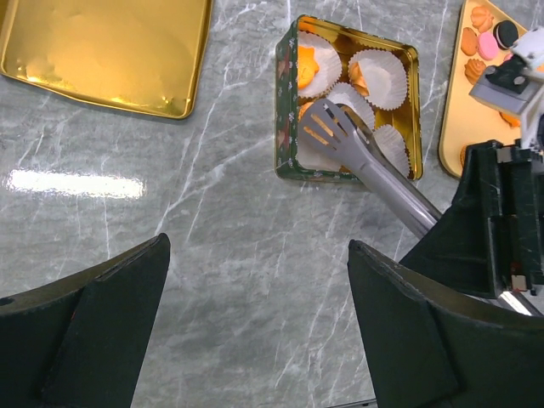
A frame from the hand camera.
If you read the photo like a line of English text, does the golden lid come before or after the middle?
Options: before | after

before

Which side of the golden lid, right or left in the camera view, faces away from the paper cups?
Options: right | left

left

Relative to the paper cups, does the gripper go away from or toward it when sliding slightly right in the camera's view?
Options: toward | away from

toward

